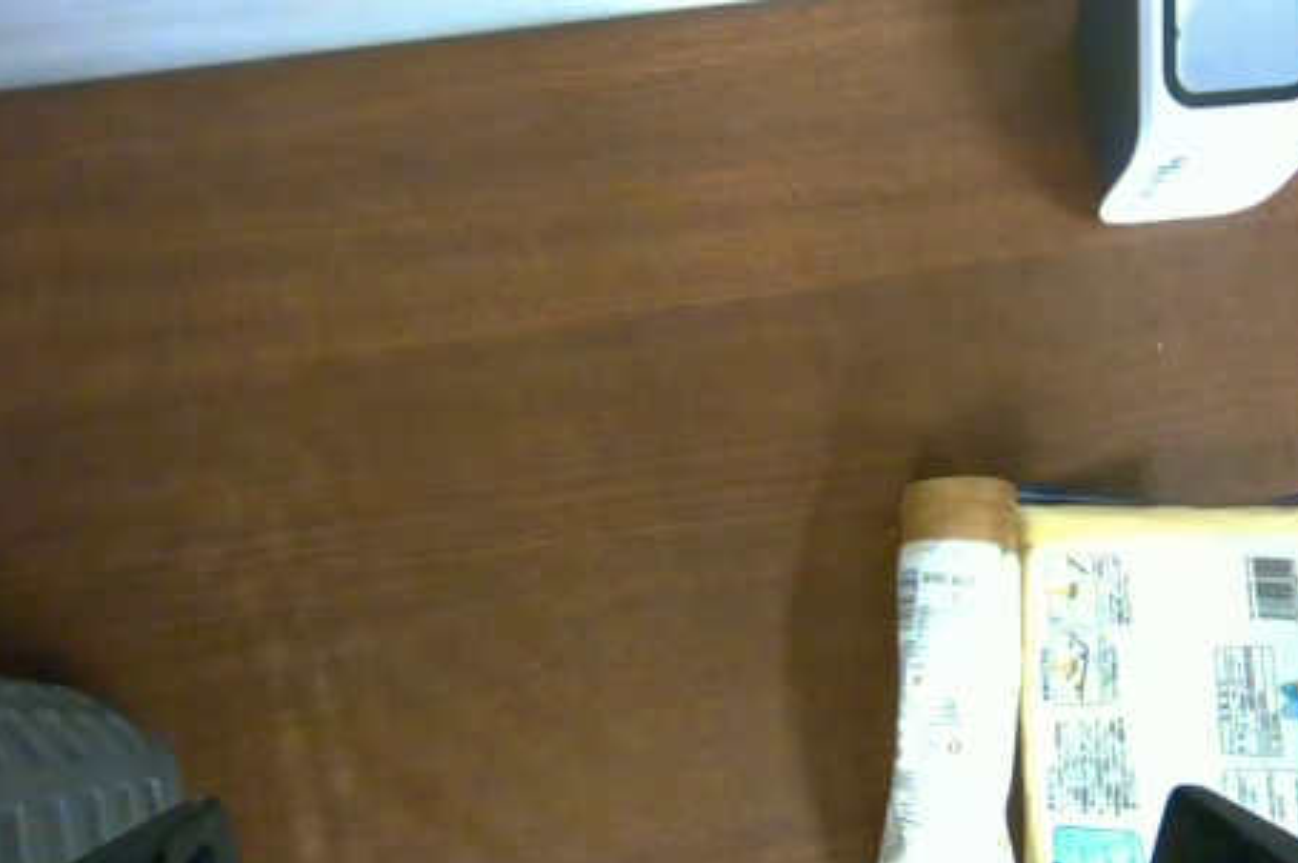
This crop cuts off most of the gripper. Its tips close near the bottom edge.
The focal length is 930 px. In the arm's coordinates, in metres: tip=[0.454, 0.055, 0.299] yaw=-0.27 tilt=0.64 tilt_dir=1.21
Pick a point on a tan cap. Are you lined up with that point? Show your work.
Tan cap: pixel (959, 510)
Where the gripper would land if lowered straight down: (654, 720)
Offset right in the picture ≈ 0.120 m
Offset up in the picture ≈ 0.085 m
Picture right, in the arm's axes = (cos(yaw), sin(yaw)) = (cos(-0.27), sin(-0.27)) = (0.964, -0.267)
Picture up, in the arm's axes = (-sin(yaw), cos(yaw)) = (0.267, 0.964)
Move = offset right × picture right + offset up × picture up = 0.120 × (0.964, -0.267) + 0.085 × (0.267, 0.964) = (0.138, 0.050) m
New position = tip + move = (0.454, 0.055) + (0.138, 0.050) = (0.592, 0.105) m
Distance to move = √(0.138² + 0.050²) = 0.147 m
Lined up (within 0.02 m)? 0.147 ≥ 0.02, so no
